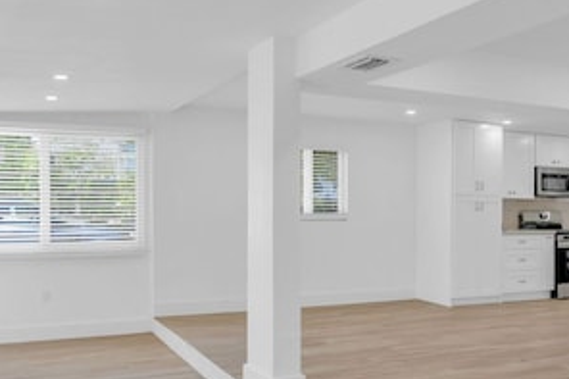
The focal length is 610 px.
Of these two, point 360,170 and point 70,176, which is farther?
point 360,170

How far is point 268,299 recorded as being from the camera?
3728mm

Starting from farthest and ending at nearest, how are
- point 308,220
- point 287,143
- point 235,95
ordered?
point 308,220 → point 235,95 → point 287,143

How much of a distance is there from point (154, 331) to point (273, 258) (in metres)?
3.29

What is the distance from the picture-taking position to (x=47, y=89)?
5054 mm

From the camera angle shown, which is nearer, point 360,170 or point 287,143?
point 287,143

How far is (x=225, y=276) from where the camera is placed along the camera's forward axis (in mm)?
6905

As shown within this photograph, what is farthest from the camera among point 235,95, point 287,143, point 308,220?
point 308,220

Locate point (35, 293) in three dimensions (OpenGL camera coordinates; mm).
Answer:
(-2548, -1067, -6147)

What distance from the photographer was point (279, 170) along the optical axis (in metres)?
3.73

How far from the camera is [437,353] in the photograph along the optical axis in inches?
199

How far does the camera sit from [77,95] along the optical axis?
5.38 metres

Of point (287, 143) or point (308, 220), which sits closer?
point (287, 143)

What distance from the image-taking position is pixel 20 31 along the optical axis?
3.39 meters

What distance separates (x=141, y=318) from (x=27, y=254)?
53.3 inches

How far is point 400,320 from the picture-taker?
6.48 m

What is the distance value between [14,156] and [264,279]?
3.68 m

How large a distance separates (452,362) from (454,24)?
3.01 m

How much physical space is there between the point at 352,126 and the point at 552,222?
3350 millimetres

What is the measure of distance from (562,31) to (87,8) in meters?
2.78

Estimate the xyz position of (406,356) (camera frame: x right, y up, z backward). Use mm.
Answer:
(988, -1363, -4909)

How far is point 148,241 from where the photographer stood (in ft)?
21.7

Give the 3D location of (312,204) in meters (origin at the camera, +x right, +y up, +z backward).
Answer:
(0.33, -0.20, -7.43)
